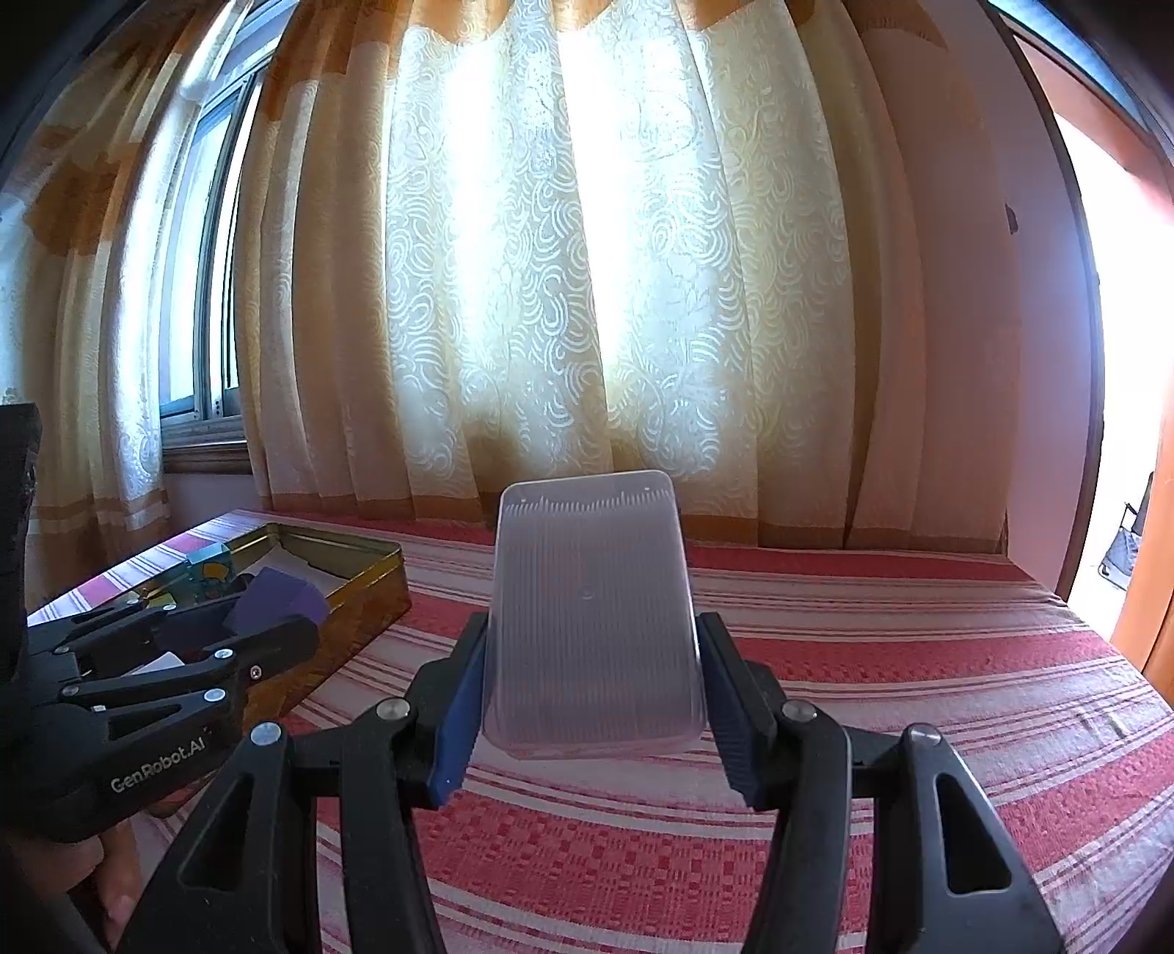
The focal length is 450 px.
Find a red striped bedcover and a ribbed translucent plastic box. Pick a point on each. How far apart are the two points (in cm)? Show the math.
Red striped bedcover: pixel (548, 856), depth ≈ 14.5 cm
Ribbed translucent plastic box: pixel (593, 667), depth ≈ 9.9 cm
Gap in the image plane ≈ 11.0 cm
Depth gap = 14.5 - 9.9 = 4.6 cm
Total distance = √(gap in the image plane² + depth gap²) = √(11.0² + 4.6²) = 11.9 cm
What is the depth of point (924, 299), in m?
0.334
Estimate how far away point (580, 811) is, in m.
0.170
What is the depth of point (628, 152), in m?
0.359
